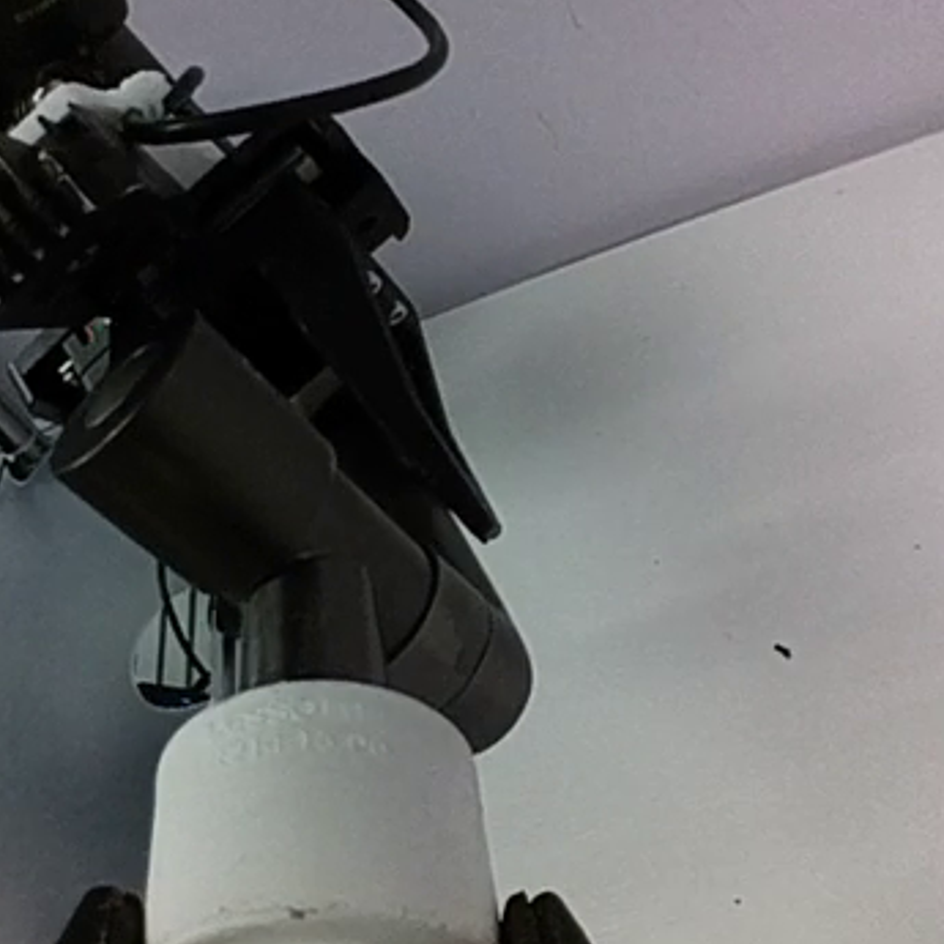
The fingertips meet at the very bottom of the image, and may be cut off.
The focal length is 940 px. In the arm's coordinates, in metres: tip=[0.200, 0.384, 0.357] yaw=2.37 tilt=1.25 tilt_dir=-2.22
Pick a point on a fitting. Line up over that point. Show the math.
Fitting: pixel (321, 868)
Going straight down, the gripper lands at: (388, 931)
Gap right in the image ≈ 0.002 m
Gap up in the image ≈ 0.001 m
Image right, in the arm's axes = (cos(yaw), sin(yaw)) = (cos(2.37), sin(2.37)) = (-0.717, 0.697)
Image up, in the arm's axes = (-sin(yaw), cos(yaw)) = (-0.697, -0.717)
Move = gap right * image right + gap up * image up = 0.002 * (-0.717, 0.697) + 0.001 * (-0.697, -0.717) = (-0.002, 0.001) m
Target = tip + move = (0.200, 0.384) + (-0.002, 0.001) = (0.198, 0.385) m
Distance to move = sqrt((-0.002)^2 + 0.001^2) = 0.002 m
Already lined up (within 0.02 m)? 0.002 < 0.02, so yes
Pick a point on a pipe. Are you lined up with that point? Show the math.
Pipe: pixel (335, 595)
Going straight down, the gripper lands at: (388, 931)
Gap right in the image ≈ -0.004 m
Gap up in the image ≈ 0.043 m
Image right, in the arm's axes = (cos(yaw), sin(yaw)) = (cos(2.37), sin(2.37)) = (-0.717, 0.697)
Image up, in the arm's axes = (-sin(yaw), cos(yaw)) = (-0.697, -0.717)
Move = gap right * image right + gap up * image up = -0.004 * (-0.717, 0.697) + 0.043 * (-0.697, -0.717) = (-0.027, -0.034) m
Target = tip + move = (0.200, 0.384) + (-0.027, -0.034) = (0.173, 0.350) m
Distance to move = sqrt((-0.027)^2 + (-0.034)^2) = 0.043 m
Lined up (within 0.02 m)? 0.043 >= 0.02, so no
